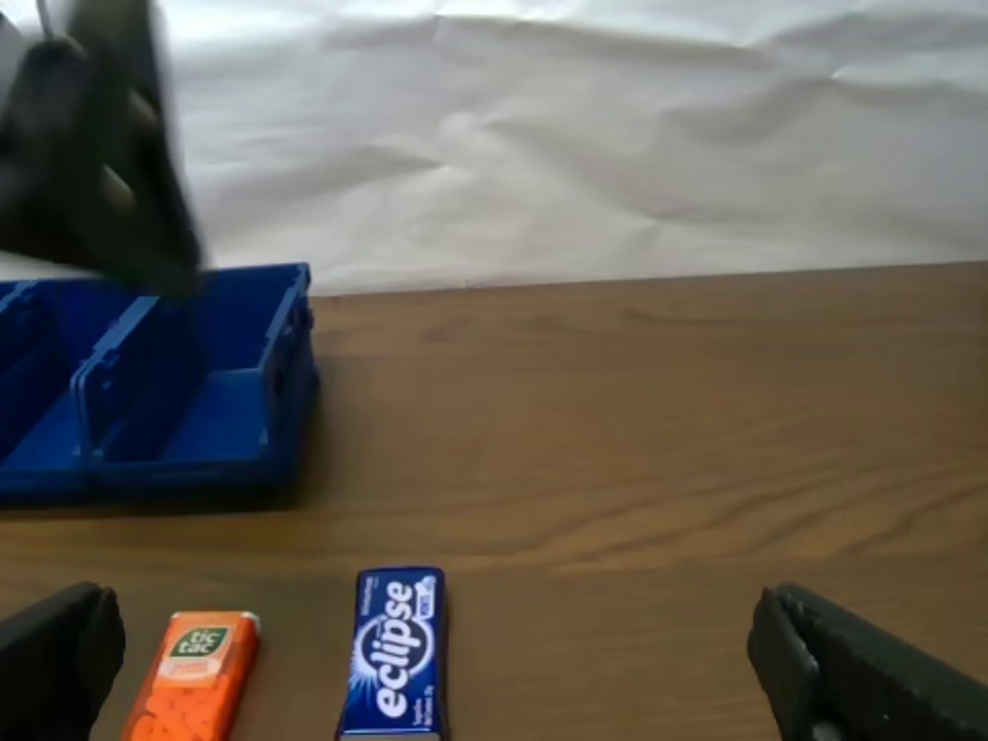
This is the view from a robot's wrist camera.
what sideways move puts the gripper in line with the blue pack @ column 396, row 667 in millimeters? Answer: left 21
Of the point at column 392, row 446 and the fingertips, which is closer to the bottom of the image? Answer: the fingertips
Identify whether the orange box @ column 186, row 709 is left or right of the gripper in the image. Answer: left
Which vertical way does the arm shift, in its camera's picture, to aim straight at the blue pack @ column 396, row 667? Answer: down
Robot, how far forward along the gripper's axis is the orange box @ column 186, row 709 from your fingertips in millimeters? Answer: 88
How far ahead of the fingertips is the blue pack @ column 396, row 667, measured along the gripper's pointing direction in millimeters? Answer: 100
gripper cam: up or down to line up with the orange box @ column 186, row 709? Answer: down
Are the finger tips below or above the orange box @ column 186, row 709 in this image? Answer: above
